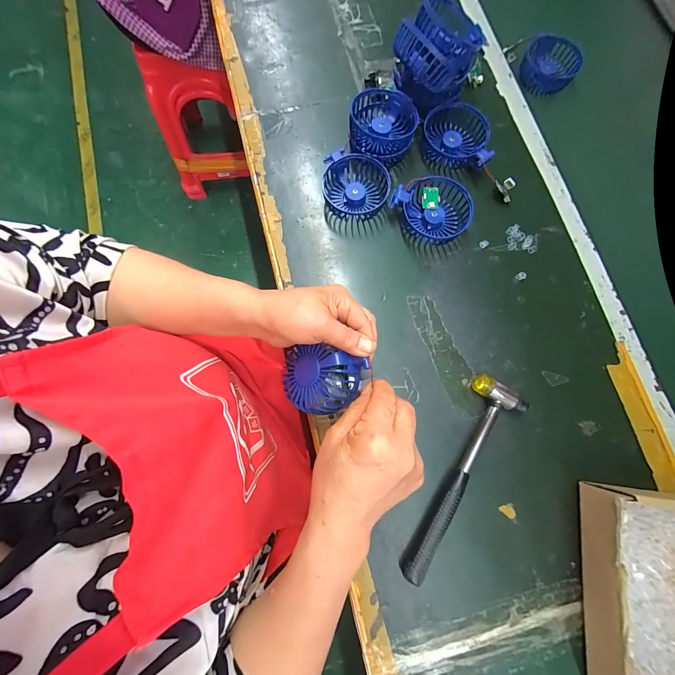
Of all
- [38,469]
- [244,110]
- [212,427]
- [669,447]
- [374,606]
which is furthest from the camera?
[244,110]

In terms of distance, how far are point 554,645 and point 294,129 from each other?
27.65 inches

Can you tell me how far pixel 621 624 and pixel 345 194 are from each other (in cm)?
52.7

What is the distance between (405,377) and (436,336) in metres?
0.066

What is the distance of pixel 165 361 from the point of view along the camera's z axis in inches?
11.21

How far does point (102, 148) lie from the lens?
1156mm

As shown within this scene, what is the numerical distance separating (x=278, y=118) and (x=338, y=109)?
0.091 meters

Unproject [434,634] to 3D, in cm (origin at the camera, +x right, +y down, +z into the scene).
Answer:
(10.2, 31.2, 32.3)

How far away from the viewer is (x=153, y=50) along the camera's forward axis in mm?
738

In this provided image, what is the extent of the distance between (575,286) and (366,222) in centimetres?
28.6

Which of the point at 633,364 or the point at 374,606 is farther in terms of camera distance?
the point at 633,364

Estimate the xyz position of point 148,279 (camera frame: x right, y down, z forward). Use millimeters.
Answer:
(-183, -56, 297)

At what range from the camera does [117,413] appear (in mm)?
208

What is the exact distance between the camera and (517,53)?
504mm

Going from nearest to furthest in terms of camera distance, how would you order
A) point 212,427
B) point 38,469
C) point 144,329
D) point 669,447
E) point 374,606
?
point 38,469 → point 212,427 → point 144,329 → point 374,606 → point 669,447

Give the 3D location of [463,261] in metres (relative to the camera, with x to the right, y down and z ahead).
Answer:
(0.170, -0.103, 0.416)

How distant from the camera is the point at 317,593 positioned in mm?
226

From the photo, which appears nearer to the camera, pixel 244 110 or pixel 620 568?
pixel 620 568

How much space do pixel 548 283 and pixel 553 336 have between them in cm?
7.2

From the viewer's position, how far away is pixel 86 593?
0.596 ft

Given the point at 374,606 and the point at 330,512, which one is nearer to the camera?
the point at 330,512

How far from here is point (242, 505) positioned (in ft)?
0.917

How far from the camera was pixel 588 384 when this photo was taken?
37.8 cm
